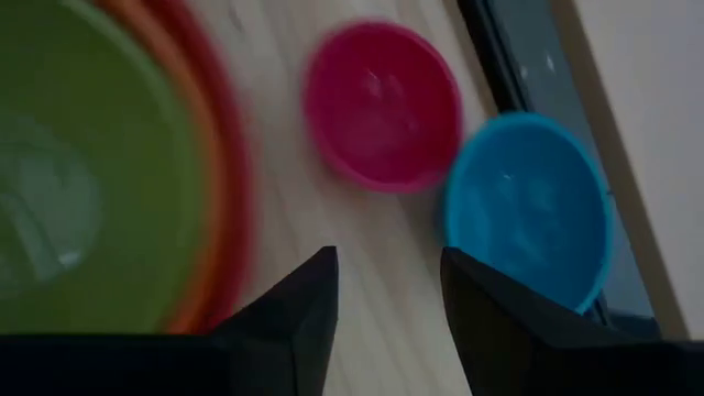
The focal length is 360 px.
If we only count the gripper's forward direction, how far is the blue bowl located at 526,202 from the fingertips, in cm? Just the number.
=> 17.5
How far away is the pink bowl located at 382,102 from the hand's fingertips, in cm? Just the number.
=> 19.1
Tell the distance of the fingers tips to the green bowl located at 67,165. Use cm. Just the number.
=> 19.7
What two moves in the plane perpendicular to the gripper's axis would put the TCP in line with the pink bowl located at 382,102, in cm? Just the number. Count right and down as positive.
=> 1.0, -2.9
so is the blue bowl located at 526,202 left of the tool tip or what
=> no
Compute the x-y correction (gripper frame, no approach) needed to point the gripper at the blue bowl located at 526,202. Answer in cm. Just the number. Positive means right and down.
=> 12.8, 4.8
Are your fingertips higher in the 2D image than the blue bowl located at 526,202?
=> no
